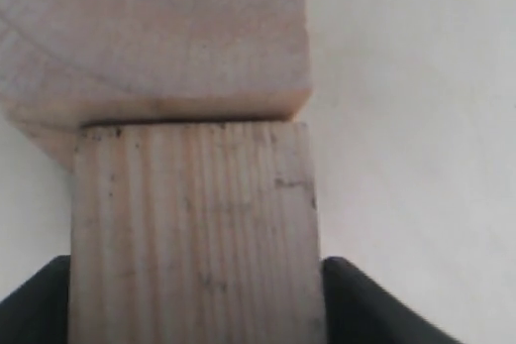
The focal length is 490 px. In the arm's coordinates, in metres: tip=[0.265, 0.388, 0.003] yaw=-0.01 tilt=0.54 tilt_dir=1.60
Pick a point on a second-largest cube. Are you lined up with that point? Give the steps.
Second-largest cube: at (152, 27)
Where the gripper would land: (196, 285)
Offset right in the picture ≈ -0.008 m
Offset up in the picture ≈ 0.049 m
Picture right, in the arm's axes = (cos(yaw), sin(yaw)) = (cos(-0.01), sin(-0.01)) = (1.000, -0.010)
Picture up, in the arm's axes = (-sin(yaw), cos(yaw)) = (0.010, 1.000)
Move = offset right * picture right + offset up * picture up = -0.008 * (1.000, -0.010) + 0.049 * (0.010, 1.000) = (-0.008, 0.049) m
Goal = tip + move = (0.265, 0.388) + (-0.008, 0.049) = (0.257, 0.437) m
Length of the move = sqrt((-0.008)^2 + 0.049^2) = 0.050 m
Lined up (within 0.02 m)? 0.050 >= 0.02, so no
